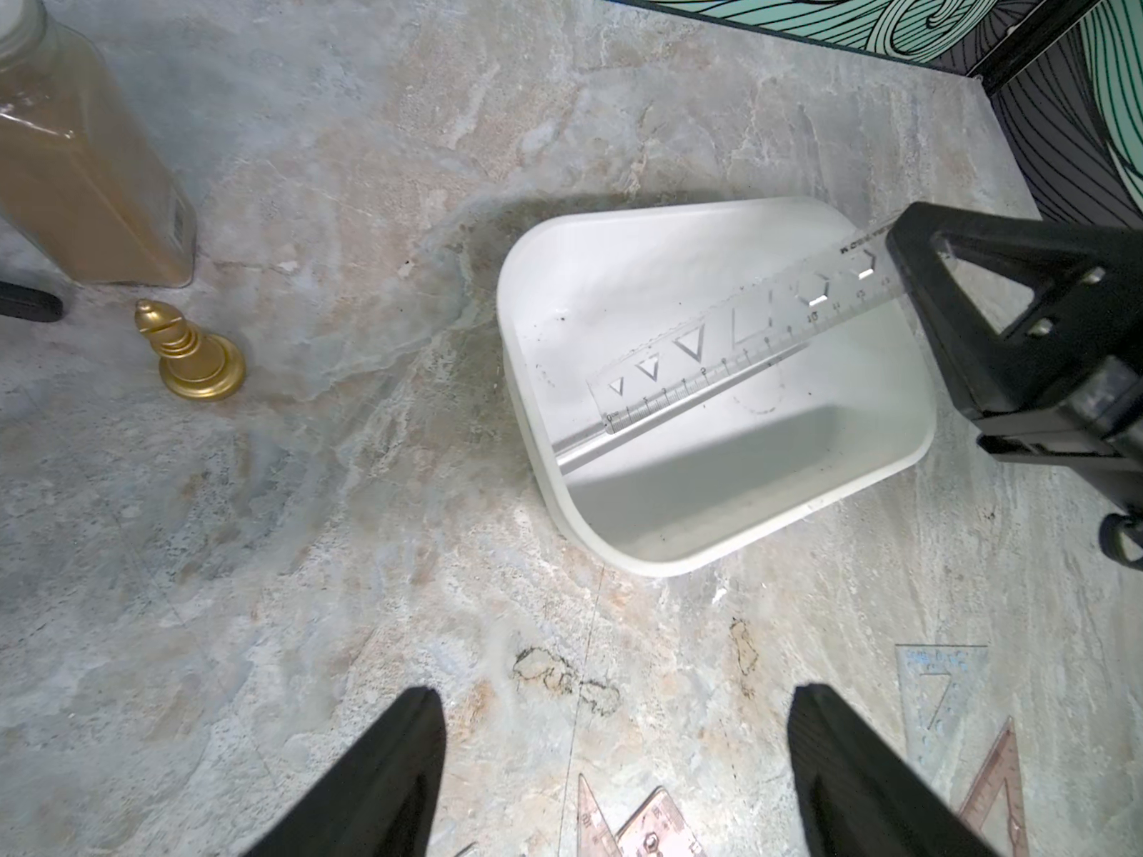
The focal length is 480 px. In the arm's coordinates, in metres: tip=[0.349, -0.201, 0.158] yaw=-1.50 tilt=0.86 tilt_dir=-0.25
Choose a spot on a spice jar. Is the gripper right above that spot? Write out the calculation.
Spice jar: pixel (75, 163)
Spot straight below the gripper: (509, 656)
Error right in the image ≈ -0.158 m
Error up in the image ≈ 0.145 m
Image right, in the arm's axes = (cos(yaw), sin(yaw)) = (cos(-1.50), sin(-1.50)) = (0.071, -0.997)
Image up, in the arm's axes = (-sin(yaw), cos(yaw)) = (0.997, 0.071)
Move = error right × image right + error up × image up = -0.158 × (0.071, -0.997) + 0.145 × (0.997, 0.071) = (0.133, 0.168) m
New position = tip + move = (0.349, -0.201) + (0.133, 0.168) = (0.482, -0.033) m
Length of the move = √(0.133² + 0.168²) = 0.214 m
Lined up (within 0.02 m)? 0.214 ≥ 0.02, so no
